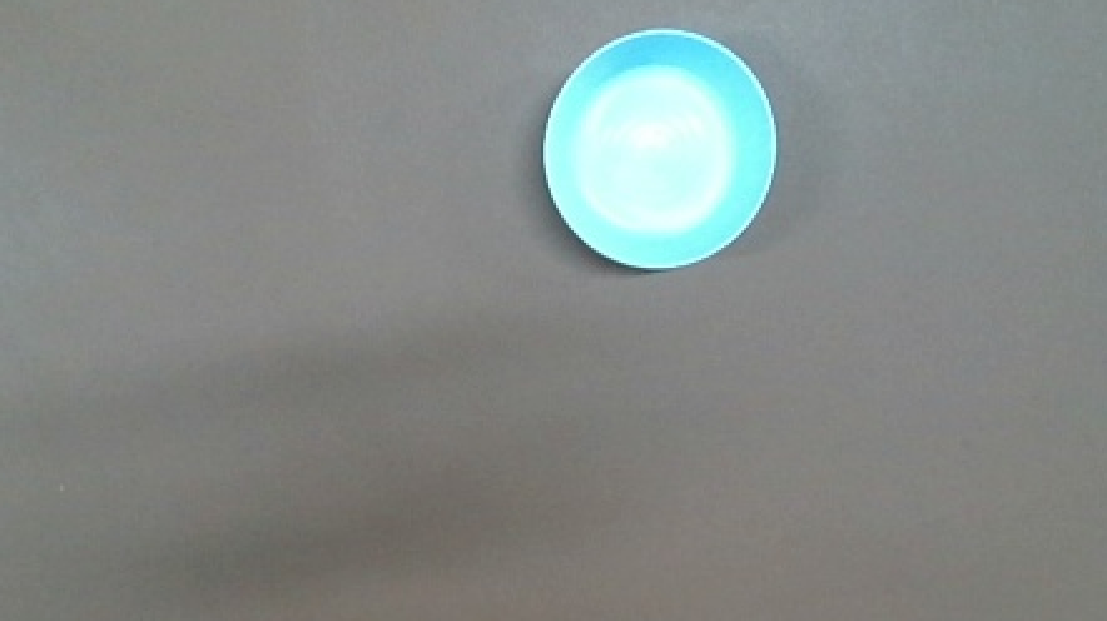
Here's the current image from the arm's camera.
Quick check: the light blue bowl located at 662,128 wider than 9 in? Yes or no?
No.
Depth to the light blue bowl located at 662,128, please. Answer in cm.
53 cm.
